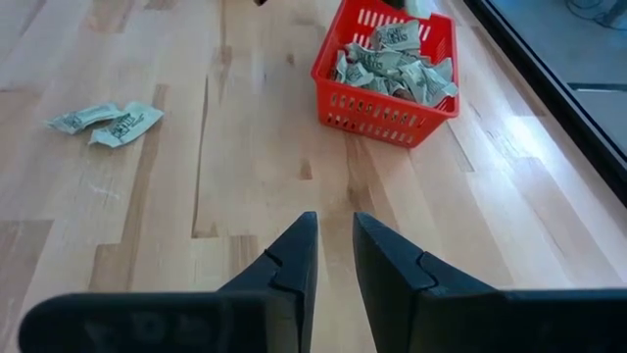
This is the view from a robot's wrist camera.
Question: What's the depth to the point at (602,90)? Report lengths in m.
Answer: 1.868

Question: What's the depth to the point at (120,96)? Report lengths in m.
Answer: 0.276

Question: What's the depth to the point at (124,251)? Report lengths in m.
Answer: 0.200

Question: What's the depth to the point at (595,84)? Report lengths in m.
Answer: 1.878

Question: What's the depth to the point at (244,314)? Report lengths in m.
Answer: 0.035

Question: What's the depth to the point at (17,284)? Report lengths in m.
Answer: 0.181

